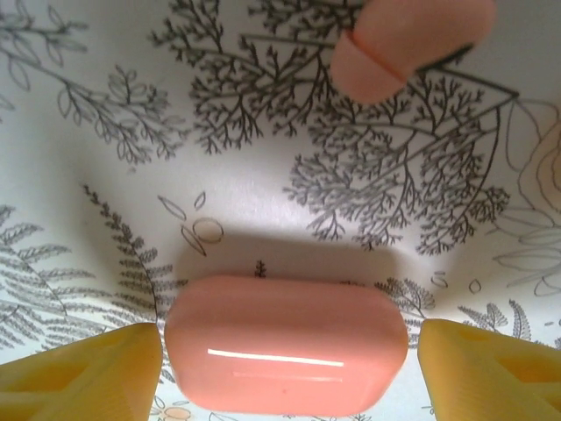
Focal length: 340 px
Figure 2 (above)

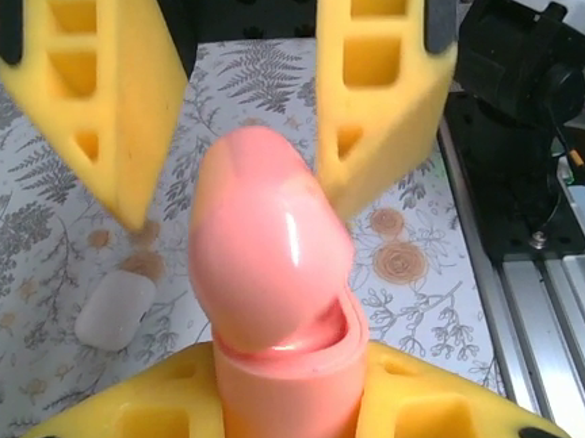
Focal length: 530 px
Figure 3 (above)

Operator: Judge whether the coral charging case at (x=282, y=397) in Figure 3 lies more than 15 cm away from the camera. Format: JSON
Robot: {"value": false}
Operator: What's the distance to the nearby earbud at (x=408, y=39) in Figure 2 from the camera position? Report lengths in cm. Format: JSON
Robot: {"value_cm": 4.5}
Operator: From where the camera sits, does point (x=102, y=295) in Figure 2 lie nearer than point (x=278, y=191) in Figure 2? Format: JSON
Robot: {"value": false}
